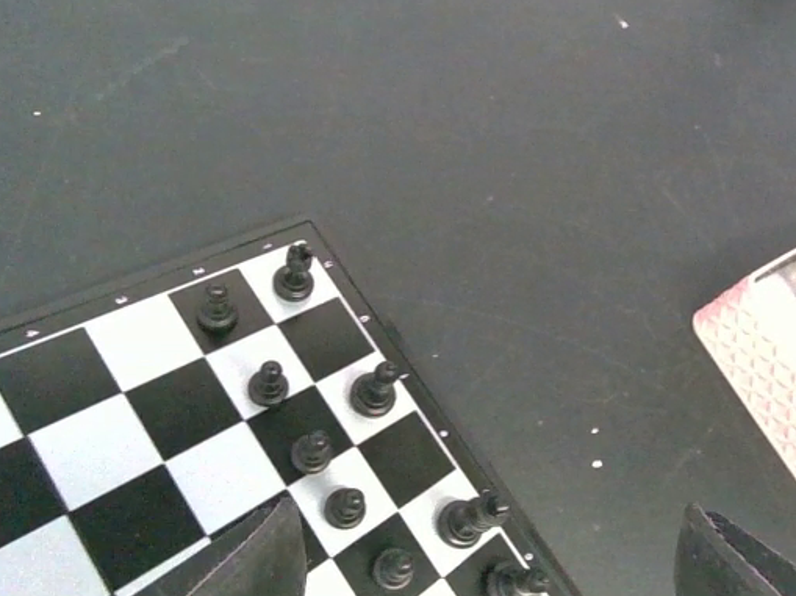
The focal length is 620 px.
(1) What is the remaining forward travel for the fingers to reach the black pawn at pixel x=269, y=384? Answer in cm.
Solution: approx. 13.2 cm
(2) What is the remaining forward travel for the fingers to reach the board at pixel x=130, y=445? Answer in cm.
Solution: approx. 10.8 cm
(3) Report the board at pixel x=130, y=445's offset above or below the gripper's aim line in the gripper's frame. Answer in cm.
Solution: down: 6.1 cm
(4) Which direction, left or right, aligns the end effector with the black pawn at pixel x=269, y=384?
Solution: left
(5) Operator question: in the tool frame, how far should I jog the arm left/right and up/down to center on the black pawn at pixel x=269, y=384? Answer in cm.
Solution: left: 8.7 cm, down: 4.9 cm
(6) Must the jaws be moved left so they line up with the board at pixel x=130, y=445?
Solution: yes
